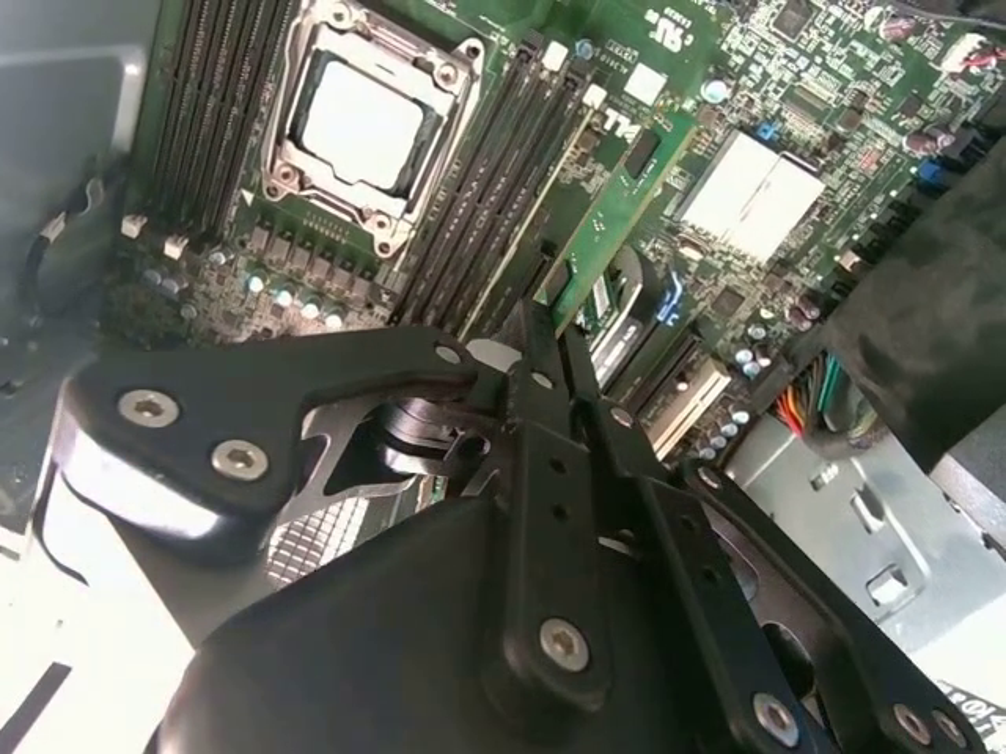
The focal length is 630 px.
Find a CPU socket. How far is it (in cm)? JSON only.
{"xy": [363, 110], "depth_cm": 25.5}
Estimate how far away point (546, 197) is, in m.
0.275
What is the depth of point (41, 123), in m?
0.223
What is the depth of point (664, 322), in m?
0.286
